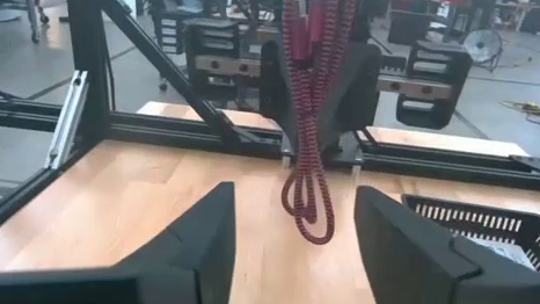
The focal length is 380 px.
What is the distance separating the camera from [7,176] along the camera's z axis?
72.99 inches

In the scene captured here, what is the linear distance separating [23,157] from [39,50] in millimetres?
2452

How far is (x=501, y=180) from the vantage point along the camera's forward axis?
0.573m

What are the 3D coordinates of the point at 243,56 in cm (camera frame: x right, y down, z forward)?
(-1.8, -6.7, 26.1)

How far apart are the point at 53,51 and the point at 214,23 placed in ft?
14.524

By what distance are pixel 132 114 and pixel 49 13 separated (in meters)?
5.078

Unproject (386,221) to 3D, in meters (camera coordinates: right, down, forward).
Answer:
(0.027, 0.016, 0.087)

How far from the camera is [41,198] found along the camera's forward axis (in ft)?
1.464

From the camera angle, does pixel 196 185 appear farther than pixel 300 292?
Yes

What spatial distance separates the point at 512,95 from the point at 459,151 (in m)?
4.048

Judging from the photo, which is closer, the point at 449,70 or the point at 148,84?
the point at 449,70

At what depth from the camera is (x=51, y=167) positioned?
1.654ft

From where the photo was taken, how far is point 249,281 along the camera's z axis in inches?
14.15

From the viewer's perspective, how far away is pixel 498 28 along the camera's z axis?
4.653 m

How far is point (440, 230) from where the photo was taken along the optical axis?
8.0 cm

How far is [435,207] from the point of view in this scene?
415mm

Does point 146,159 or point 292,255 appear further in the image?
point 146,159

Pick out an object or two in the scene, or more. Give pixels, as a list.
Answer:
- cord (306, 101)
